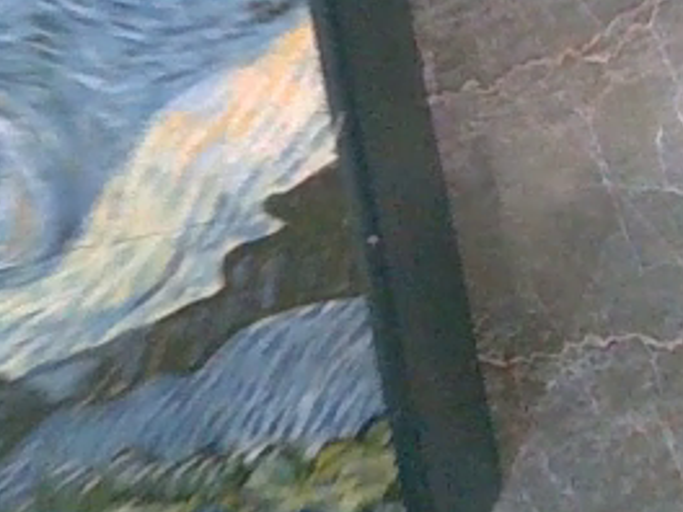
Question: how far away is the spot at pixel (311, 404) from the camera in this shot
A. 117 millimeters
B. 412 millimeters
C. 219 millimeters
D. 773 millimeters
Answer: A. 117 millimeters

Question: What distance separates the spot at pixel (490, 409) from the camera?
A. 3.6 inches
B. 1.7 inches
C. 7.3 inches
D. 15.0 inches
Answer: C. 7.3 inches

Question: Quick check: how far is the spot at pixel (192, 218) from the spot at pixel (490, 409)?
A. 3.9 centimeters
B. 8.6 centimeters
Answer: B. 8.6 centimeters

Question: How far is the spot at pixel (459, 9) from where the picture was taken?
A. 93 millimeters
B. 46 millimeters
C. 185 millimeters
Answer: C. 185 millimeters

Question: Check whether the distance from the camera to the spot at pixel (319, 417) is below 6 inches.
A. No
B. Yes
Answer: B. Yes

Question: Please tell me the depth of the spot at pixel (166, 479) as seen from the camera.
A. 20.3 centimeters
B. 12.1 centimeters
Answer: B. 12.1 centimeters

